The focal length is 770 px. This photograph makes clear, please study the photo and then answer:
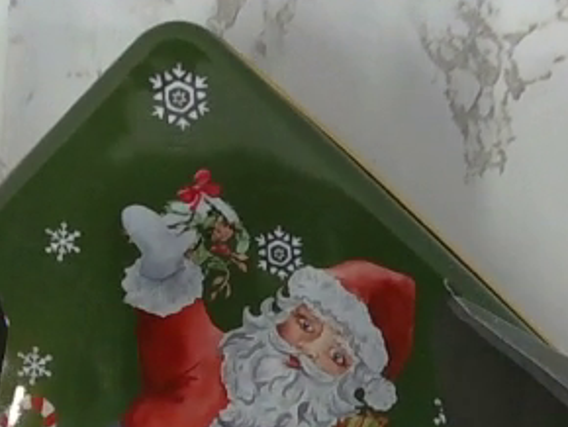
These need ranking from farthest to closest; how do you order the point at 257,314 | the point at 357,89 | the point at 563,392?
the point at 357,89 → the point at 257,314 → the point at 563,392

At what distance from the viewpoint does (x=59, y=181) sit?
0.18m

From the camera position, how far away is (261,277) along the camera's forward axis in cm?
17.9

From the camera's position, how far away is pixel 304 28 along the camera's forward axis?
0.23 meters

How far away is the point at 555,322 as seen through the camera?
0.770 feet

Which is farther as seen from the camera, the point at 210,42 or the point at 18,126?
the point at 18,126

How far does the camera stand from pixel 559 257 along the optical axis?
23.3cm

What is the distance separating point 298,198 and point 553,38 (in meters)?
0.10

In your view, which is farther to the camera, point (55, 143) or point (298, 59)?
point (298, 59)

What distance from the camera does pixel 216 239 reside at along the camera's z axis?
179 mm

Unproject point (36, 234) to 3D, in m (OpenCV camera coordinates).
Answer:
(-0.060, 0.005, 0.182)

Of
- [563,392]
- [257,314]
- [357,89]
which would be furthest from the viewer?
[357,89]

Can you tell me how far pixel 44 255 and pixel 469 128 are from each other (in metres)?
0.13

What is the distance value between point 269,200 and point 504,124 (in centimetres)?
8.9

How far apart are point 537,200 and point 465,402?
4.51 inches

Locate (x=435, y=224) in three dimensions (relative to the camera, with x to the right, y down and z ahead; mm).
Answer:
(45, 3, 235)

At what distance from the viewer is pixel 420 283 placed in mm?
180

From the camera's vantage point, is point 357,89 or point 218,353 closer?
point 218,353

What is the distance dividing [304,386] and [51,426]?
2.44 inches

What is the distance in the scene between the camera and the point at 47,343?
0.18 m

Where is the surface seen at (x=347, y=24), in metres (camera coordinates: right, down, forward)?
(0.019, -0.057, 0.234)

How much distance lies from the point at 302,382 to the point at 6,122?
0.14 m

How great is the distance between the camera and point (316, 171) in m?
0.18
